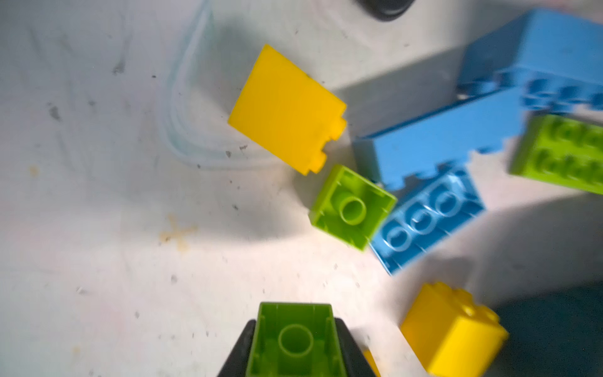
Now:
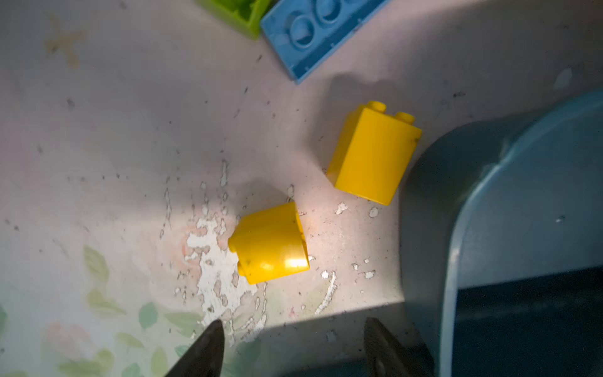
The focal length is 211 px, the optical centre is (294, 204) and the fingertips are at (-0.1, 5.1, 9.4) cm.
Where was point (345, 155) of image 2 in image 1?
[438, 349]
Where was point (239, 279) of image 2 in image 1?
out of view
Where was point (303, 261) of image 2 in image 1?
out of view
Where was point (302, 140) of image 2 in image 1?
[382, 302]
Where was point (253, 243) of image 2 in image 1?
out of view
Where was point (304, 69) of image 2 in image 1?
[397, 265]
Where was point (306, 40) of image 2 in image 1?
[399, 242]
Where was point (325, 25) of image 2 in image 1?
[415, 233]
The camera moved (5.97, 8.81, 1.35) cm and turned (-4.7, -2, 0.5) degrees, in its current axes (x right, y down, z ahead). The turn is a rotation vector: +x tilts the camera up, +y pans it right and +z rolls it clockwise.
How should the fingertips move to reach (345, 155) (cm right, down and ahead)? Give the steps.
Match in image 1: (438, 349)
Lens distortion: small, but non-square pixels can throw off triangulation
Depth ≈ 10.7 cm
Right of the camera ≈ 2.6 cm
Down from the camera ≈ -2.3 cm
From the fingertips = (right, down, depth) − fingertips = (2.6, -2.3, 10.7) − (-0.1, 5.1, 9.4) = (2.7, -7.4, 1.3) cm
Between the fingers? no
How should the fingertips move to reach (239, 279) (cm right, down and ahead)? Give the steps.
Match in image 1: out of view, so can't triangulate
Depth ≈ 16.4 cm
Right of the camera ≈ -4.3 cm
Down from the camera ≈ 5.4 cm
From the fingertips = (right, down, depth) − fingertips = (-4.3, 5.4, 16.4) − (-0.1, 5.1, 9.4) = (-4.2, 0.3, 7.0) cm
Between the fingers? no
